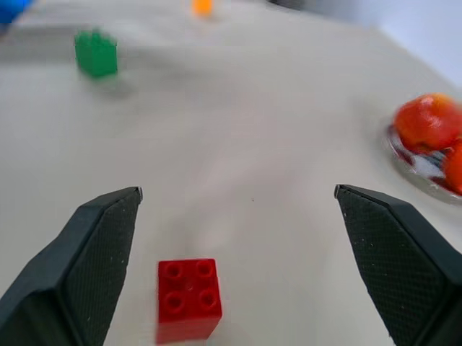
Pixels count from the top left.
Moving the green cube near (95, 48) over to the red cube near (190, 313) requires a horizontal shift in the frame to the right.
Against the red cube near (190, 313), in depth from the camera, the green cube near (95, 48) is farther.
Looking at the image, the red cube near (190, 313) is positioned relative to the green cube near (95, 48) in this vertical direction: down.
